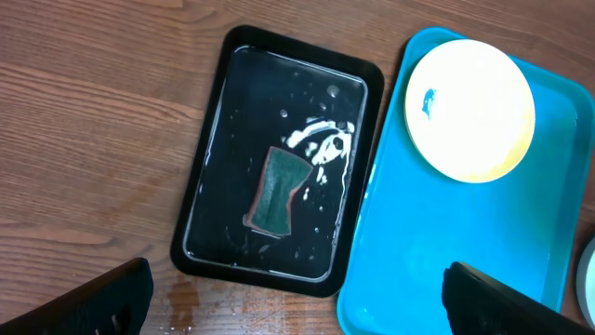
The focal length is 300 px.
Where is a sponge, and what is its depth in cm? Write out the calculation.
Position in the image: (277, 190)
Endpoints: (264, 232), (292, 154)
Apparent size = sqrt((292 - 264)**2 + (232 - 154)**2) = 83 px
Actual size ~ 9.8 cm
Distance = focal length * actual size / apparent size = 300 * 9.8 / 83 = 35.4 cm
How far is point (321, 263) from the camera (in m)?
0.359
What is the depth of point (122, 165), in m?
0.332
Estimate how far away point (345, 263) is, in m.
0.360
